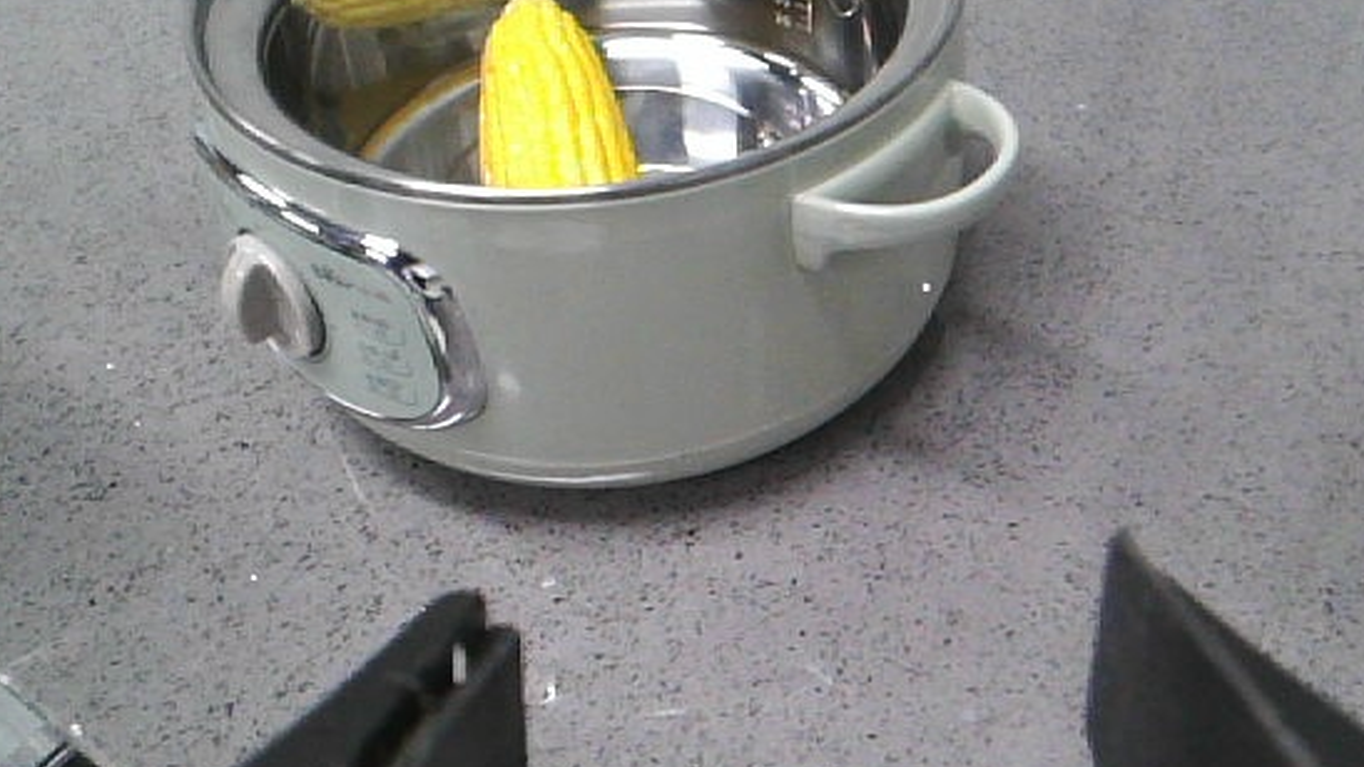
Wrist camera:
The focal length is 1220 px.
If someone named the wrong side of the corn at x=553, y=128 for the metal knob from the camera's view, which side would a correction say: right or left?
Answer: left
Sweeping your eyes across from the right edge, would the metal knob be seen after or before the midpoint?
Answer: after
